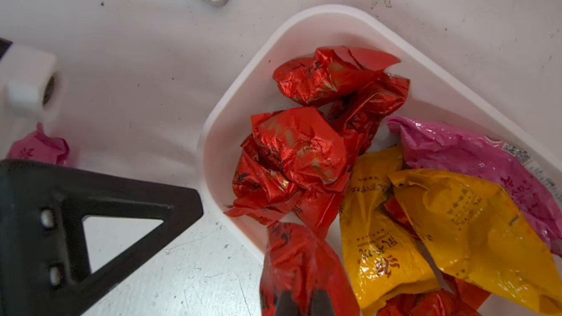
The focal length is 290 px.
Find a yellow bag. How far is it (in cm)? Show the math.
Location: (484, 246)
Edge pixels: (447, 274), (523, 217)
Span in pixels = sqrt((523 - 447)**2 + (274 - 217)**2) = 95 px
Physical span ~ 5.1 cm
Depth = focal length * physical span / span in pixels = 290 * 5.1 / 95 = 15.6 cm
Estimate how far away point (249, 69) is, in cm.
20.6
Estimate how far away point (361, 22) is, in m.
0.197
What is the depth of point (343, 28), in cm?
20.9
